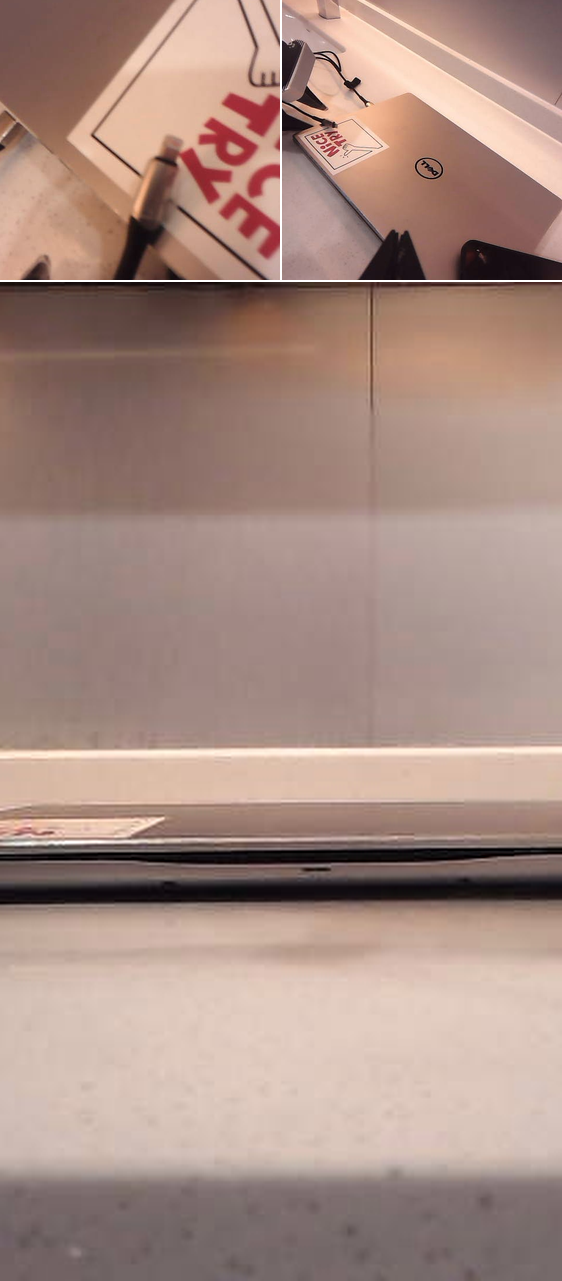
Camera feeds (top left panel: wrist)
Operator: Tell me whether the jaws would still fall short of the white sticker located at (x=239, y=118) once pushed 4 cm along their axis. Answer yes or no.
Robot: no
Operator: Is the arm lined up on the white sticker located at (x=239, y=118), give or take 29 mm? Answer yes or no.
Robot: no
